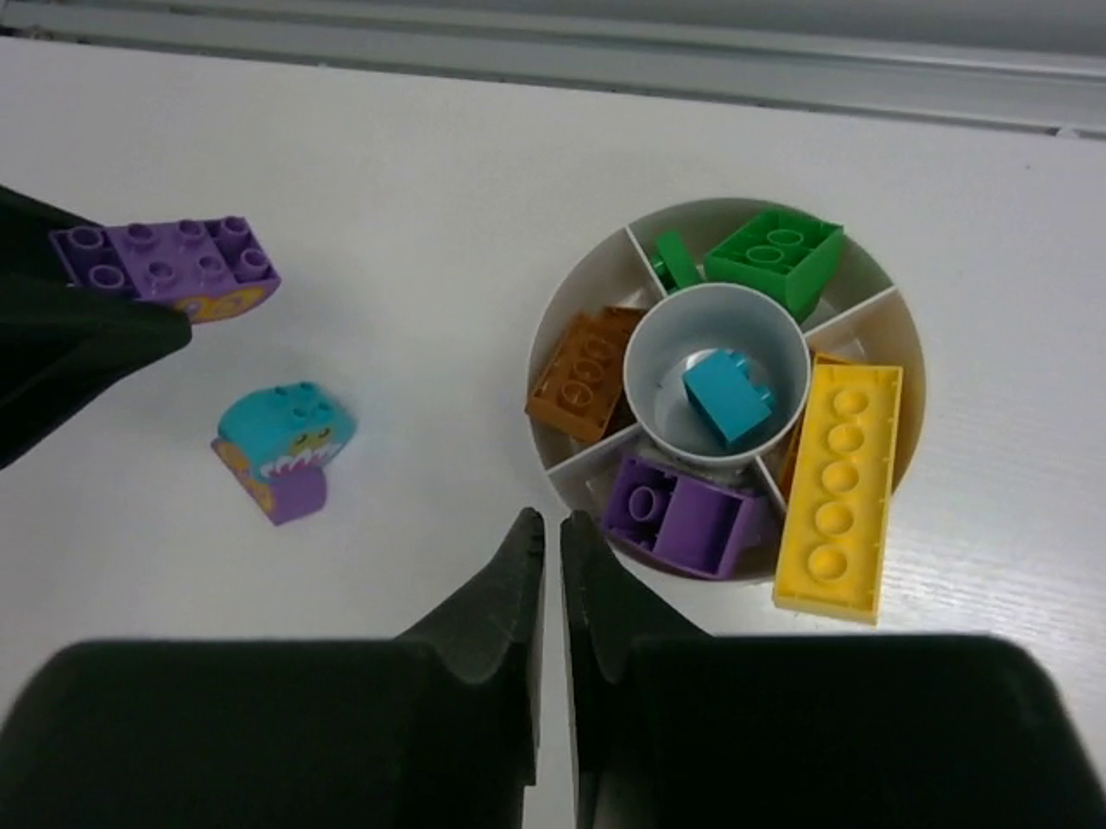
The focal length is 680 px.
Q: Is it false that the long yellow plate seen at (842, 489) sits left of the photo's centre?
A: yes
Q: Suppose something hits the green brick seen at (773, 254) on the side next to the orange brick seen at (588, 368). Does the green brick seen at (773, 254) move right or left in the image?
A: right
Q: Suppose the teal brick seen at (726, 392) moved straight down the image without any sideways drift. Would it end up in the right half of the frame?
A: yes
